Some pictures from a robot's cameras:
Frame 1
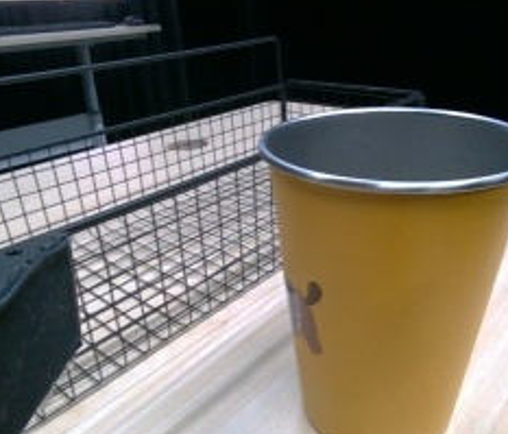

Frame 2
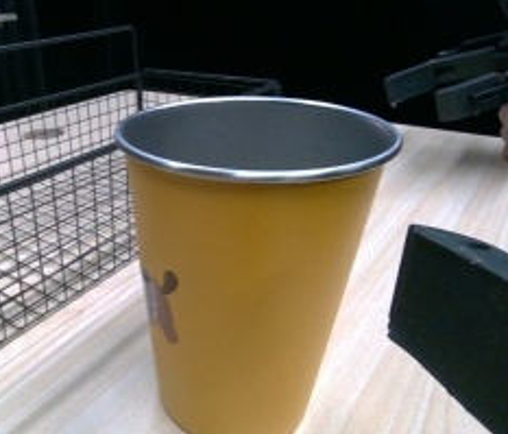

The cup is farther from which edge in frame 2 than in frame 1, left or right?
right
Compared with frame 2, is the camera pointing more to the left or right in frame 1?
left
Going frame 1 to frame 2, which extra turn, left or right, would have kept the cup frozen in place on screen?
left
